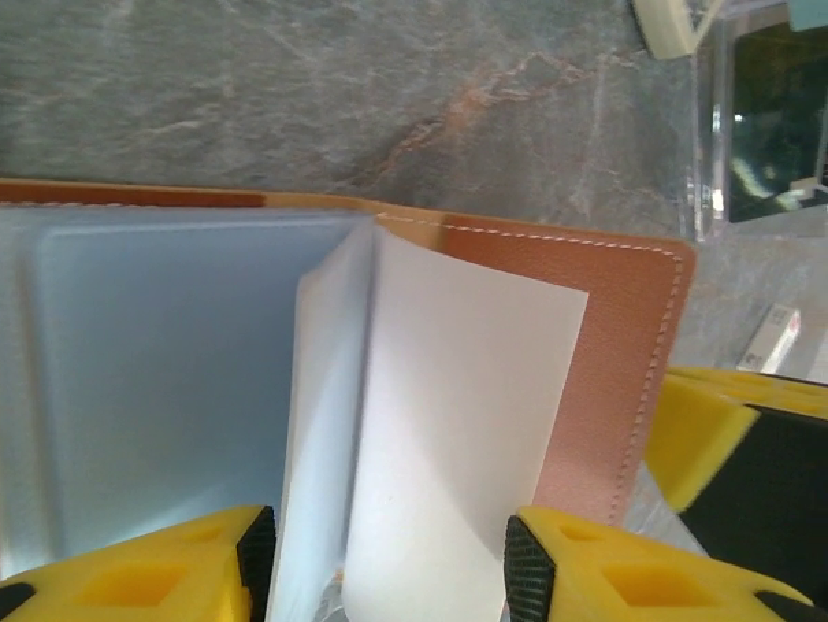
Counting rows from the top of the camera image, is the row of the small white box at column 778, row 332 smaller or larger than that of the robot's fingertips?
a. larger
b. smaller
b
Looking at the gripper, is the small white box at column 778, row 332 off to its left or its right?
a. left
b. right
b
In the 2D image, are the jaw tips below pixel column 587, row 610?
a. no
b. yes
a
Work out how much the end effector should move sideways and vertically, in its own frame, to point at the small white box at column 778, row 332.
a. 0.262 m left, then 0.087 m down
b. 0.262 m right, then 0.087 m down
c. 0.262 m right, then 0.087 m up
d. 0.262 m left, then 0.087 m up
b
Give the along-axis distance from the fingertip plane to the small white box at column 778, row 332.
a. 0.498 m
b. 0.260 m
b
